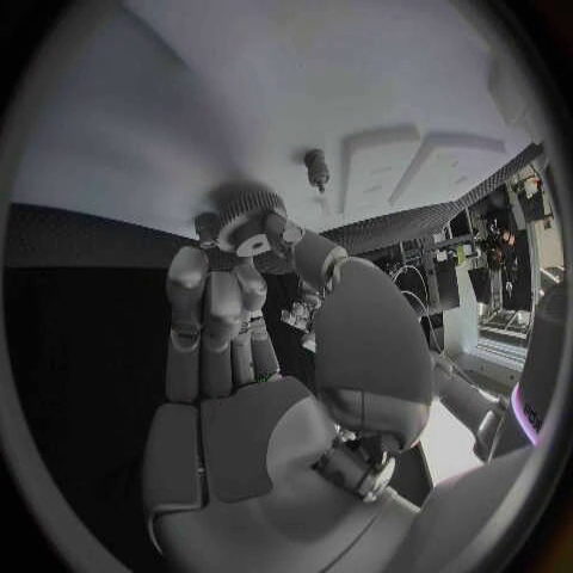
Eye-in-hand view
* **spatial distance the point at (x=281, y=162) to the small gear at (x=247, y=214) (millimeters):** 37
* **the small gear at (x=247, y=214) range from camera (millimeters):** 111
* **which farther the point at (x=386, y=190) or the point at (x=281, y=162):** point at (x=386, y=190)
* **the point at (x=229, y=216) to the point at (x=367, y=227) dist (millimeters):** 277
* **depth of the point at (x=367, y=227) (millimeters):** 285
